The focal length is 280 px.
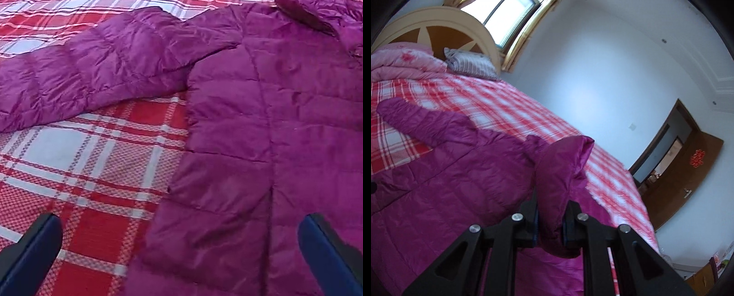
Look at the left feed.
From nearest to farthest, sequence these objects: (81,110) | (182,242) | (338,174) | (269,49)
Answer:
(182,242)
(338,174)
(81,110)
(269,49)

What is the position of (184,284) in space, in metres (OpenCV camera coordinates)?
(0.002, 0.073, 0.142)

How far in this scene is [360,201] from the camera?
0.170 m

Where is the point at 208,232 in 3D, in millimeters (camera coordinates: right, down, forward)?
(16, 50, 163)

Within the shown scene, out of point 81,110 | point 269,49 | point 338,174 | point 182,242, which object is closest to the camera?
point 182,242

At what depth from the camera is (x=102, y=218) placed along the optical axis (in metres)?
0.178

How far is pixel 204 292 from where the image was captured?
0.139m

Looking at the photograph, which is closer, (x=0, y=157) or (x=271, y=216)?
(x=271, y=216)

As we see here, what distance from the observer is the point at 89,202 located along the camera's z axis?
185 mm

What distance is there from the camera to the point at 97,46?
29.6cm

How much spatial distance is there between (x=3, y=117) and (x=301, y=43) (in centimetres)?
35.4

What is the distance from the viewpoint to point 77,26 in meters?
0.381

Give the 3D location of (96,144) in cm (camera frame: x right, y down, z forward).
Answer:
(-6.8, -0.2, 22.1)

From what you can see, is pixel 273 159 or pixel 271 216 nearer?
pixel 271 216

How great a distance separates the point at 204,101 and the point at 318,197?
4.80 inches

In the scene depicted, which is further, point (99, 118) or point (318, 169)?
point (99, 118)

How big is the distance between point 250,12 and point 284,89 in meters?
0.190

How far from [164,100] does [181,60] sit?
0.045 metres

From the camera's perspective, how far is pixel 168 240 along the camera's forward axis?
0.524 feet

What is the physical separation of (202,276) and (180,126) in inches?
5.24

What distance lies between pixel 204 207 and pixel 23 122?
0.173 metres

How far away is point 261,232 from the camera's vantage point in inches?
6.41

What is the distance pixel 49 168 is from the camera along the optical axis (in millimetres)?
199
